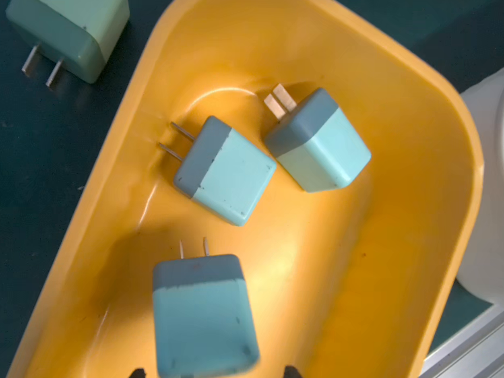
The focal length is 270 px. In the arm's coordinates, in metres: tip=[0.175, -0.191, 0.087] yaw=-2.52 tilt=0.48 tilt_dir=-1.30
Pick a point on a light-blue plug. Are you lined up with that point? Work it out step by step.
Light-blue plug: pixel (201, 315)
Going straight down, the gripper lands at: (214, 362)
Gap right in the picture ≈ -0.003 m
Gap up in the picture ≈ 0.012 m
Picture right, in the arm's axes = (cos(yaw), sin(yaw)) = (cos(-2.52), sin(-2.52)) = (-0.813, -0.582)
Picture up, in the arm's axes = (-sin(yaw), cos(yaw)) = (0.582, -0.813)
Move = gap right * picture right + gap up * picture up = -0.003 * (-0.813, -0.582) + 0.012 * (0.582, -0.813) = (0.009, -0.008) m
New position = tip + move = (0.175, -0.191) + (0.009, -0.008) = (0.184, -0.199) m
Length of the move = sqrt(0.009^2 + (-0.008)^2) = 0.012 m
Lined up (within 0.02 m)? 0.012 < 0.02, so yes
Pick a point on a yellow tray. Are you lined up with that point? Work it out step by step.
Yellow tray: pixel (419, 166)
Going straight down, the gripper lands at: (214, 362)
Gap right in the picture ≈ 0.117 m
Gap up in the picture ≈ 0.072 m
Picture right, in the arm's axes = (cos(yaw), sin(yaw)) = (cos(-2.52), sin(-2.52)) = (-0.813, -0.582)
Picture up, in the arm's axes = (-sin(yaw), cos(yaw)) = (0.582, -0.813)
Move = gap right * picture right + gap up * picture up = 0.117 * (-0.813, -0.582) + 0.072 * (0.582, -0.813) = (-0.053, -0.127) m
New position = tip + move = (0.175, -0.191) + (-0.053, -0.127) = (0.122, -0.318) m
Length of the move = sqrt((-0.053)^2 + (-0.127)^2) = 0.138 m
Lined up (within 0.02 m)? 0.138 >= 0.02, so no
